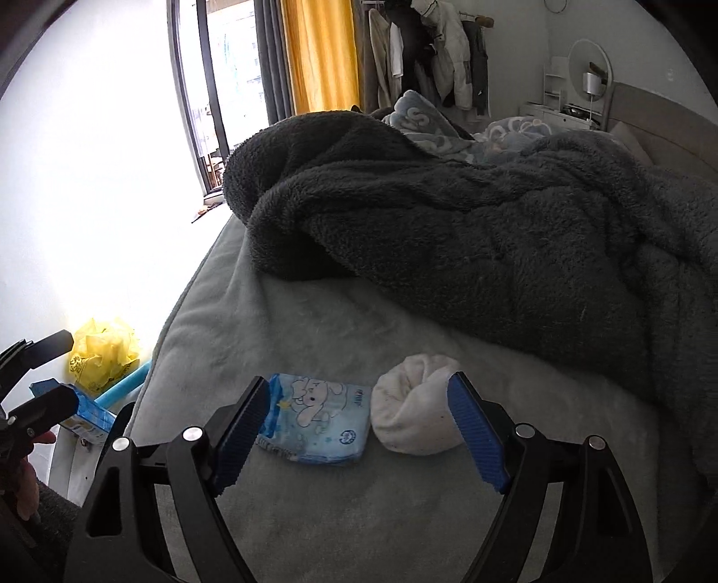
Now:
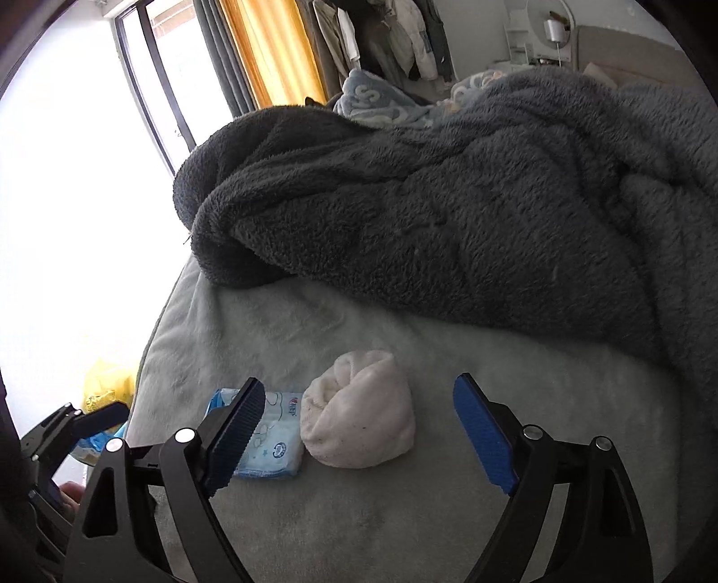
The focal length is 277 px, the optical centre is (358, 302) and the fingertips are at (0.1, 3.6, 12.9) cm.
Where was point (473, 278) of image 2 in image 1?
[520, 308]
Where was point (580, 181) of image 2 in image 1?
[606, 242]
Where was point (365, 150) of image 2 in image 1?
[432, 176]
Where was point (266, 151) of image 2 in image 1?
[342, 153]
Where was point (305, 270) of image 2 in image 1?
[376, 275]
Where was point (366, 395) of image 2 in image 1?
[445, 390]
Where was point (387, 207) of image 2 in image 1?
[457, 235]
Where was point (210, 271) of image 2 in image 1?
[263, 256]
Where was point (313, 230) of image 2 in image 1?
[392, 240]
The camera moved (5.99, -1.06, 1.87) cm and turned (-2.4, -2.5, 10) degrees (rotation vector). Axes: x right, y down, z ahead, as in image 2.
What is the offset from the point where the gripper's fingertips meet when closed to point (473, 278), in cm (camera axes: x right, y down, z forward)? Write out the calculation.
Match in image 1: (520, 308)
Lens distortion: too large to triangulate
Estimated depth: about 16.5 cm
Right of the camera: about 7.3 cm
Down from the camera: about -1.5 cm
From the fingertips = (right, down, depth) - fingertips = (7.3, -1.5, 16.5) - (0.1, 3.6, 12.9) = (7.2, -5.1, 3.6) cm
Between the fingers? no
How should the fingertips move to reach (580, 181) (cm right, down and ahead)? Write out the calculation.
Match in image 1: (606, 242)
Lens distortion: too large to triangulate
Estimated depth: about 15.0 cm
Right of the camera: about 17.6 cm
Down from the camera: about -9.6 cm
From the fingertips = (right, down, depth) - fingertips = (17.6, -9.6, 15.0) - (0.1, 3.6, 12.9) = (17.5, -13.2, 2.1) cm
Between the fingers? no
